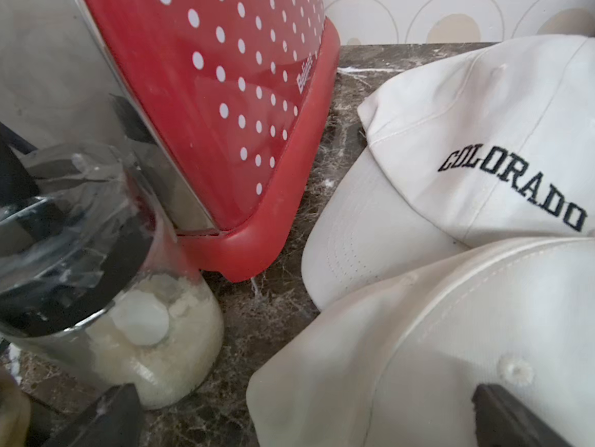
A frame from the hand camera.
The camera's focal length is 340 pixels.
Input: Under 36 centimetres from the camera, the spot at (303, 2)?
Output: Yes.
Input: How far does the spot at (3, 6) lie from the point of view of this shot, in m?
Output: 0.122 metres.
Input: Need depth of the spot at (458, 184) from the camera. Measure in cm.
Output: 18.6 centimetres.
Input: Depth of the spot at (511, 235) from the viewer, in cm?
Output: 17.0 centimetres.
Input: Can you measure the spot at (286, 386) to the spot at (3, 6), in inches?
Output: 6.9 inches.
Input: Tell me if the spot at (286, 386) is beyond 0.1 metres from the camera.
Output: Yes.
